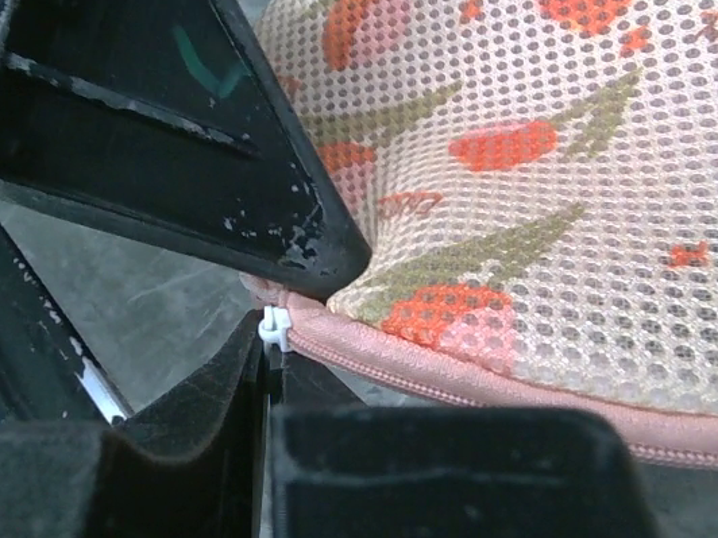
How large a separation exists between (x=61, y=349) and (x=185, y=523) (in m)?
0.248

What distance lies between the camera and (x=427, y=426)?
0.034m

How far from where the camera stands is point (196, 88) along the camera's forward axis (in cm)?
11.2

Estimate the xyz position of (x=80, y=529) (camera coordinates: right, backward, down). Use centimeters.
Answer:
(-1.5, -2.9, 1.4)

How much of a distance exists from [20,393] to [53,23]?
0.224m

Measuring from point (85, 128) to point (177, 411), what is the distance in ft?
0.199

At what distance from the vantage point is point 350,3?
158 millimetres

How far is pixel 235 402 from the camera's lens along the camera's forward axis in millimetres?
86

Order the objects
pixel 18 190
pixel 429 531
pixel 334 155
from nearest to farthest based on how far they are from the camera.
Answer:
pixel 429 531, pixel 18 190, pixel 334 155

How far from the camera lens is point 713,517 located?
0.537 ft

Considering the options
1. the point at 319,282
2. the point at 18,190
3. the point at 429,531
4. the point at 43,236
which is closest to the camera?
the point at 429,531

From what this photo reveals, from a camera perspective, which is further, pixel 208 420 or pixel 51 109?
pixel 51 109

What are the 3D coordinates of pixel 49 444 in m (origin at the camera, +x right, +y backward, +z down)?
(-0.017, -0.031, 0.010)

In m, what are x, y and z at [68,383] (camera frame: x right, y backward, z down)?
(-0.135, -0.258, 0.053)

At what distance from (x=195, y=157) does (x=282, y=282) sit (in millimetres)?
31

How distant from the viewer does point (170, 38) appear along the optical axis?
0.109m

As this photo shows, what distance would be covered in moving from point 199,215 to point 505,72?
3.30 inches

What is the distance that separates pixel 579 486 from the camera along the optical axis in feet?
0.107

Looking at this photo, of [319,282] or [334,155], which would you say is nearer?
[319,282]

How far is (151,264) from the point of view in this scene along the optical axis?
0.830 feet

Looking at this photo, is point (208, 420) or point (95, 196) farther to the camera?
point (95, 196)

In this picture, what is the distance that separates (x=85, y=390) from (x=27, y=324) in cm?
5.4

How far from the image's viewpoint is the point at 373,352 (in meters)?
0.107
